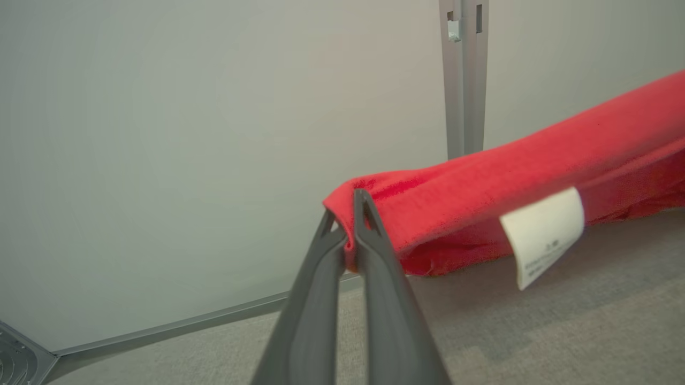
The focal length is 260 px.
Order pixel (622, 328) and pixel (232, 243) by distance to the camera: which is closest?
pixel (622, 328)

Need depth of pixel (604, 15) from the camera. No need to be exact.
13 inches

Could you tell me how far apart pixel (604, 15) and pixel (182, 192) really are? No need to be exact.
26 inches

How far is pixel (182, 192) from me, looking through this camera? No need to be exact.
15 inches

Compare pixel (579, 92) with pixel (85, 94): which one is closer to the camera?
pixel (85, 94)

